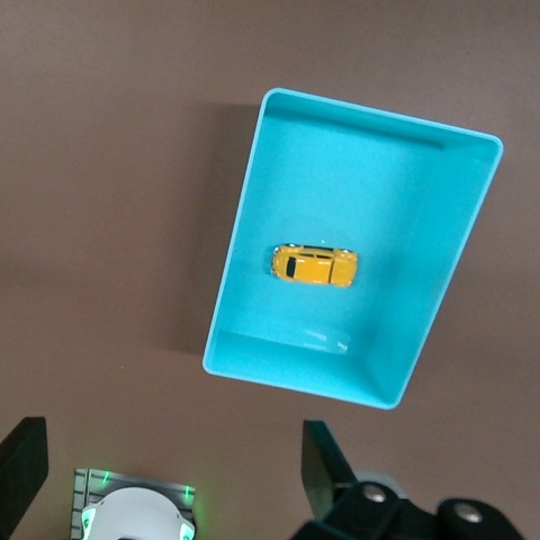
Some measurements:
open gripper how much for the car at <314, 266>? 4.5cm
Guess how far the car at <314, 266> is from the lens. 53.1cm
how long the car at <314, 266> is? 10.5cm
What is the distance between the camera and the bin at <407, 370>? 49.7cm
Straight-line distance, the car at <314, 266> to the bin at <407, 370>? 16.0cm
